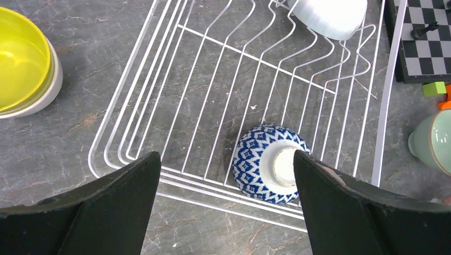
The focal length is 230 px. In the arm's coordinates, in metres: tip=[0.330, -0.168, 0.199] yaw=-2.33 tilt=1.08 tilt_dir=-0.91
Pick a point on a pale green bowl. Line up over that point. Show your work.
Pale green bowl: pixel (429, 139)
Spot straight below the gripper: (192, 163)
Offset right in the image: about 0.382 m
Offset up in the image: about 0.037 m
Image right, in the arm's axes = (cos(yaw), sin(yaw)) = (cos(-2.33), sin(-2.33)) = (-0.688, -0.725)
Image up, in the arm's axes = (-sin(yaw), cos(yaw)) = (0.725, -0.688)
Move = offset right * image right + offset up * image up = 0.382 * (-0.688, -0.725) + 0.037 * (0.725, -0.688) = (-0.236, -0.302) m
Goal = tip + move = (0.330, -0.168) + (-0.236, -0.302) = (0.094, -0.470) m
Length of the move = sqrt((-0.236)^2 + (-0.302)^2) = 0.383 m
Already lined up (within 0.02 m)? 0.383 >= 0.02, so no
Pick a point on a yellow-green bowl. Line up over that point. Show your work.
Yellow-green bowl: pixel (25, 55)
Spot straight below the gripper: (192, 163)
Offset right in the image: about -0.200 m
Offset up in the image: about 0.123 m
Image right, in the arm's axes = (cos(yaw), sin(yaw)) = (cos(-2.33), sin(-2.33)) = (-0.688, -0.725)
Image up, in the arm's axes = (-sin(yaw), cos(yaw)) = (0.725, -0.688)
Move = offset right * image right + offset up * image up = -0.200 * (-0.688, -0.725) + 0.123 * (0.725, -0.688) = (0.227, 0.060) m
Goal = tip + move = (0.330, -0.168) + (0.227, 0.060) = (0.557, -0.108) m
Length of the move = sqrt(0.227^2 + 0.060^2) = 0.235 m
Already lined up (within 0.02 m)? 0.235 >= 0.02, so no
